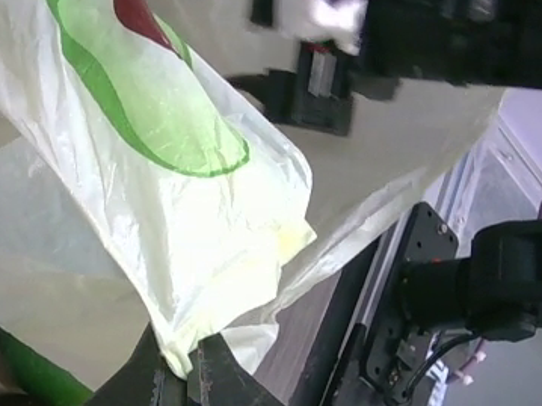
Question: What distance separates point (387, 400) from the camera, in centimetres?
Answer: 51.3

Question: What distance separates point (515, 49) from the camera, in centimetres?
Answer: 24.2

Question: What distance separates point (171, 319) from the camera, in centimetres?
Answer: 11.6

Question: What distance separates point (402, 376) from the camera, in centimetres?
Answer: 52.9

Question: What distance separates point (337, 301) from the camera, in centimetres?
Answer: 52.1

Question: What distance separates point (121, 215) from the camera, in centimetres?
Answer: 12.4

